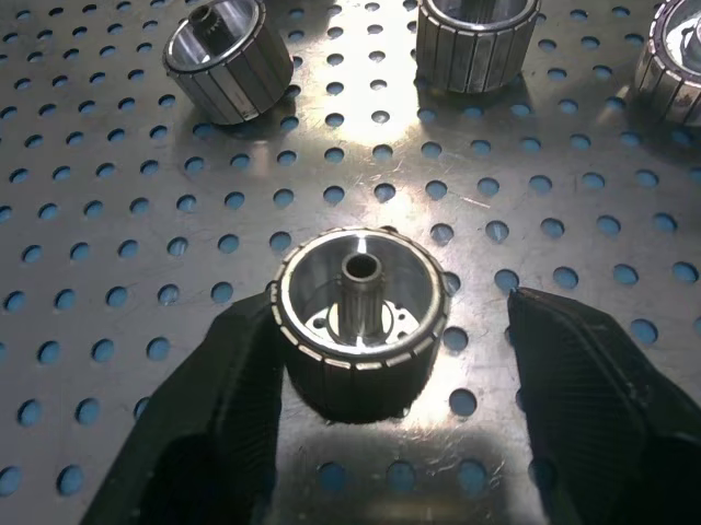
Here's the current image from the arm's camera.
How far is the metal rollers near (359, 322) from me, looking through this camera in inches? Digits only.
3.9
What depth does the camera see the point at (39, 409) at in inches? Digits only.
4.1
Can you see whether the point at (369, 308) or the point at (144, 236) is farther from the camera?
point at (144, 236)
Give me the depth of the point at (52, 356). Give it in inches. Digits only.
4.4
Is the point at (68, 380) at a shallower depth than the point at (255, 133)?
yes
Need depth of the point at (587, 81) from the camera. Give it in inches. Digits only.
5.7
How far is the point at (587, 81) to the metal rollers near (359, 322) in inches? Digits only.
4.7
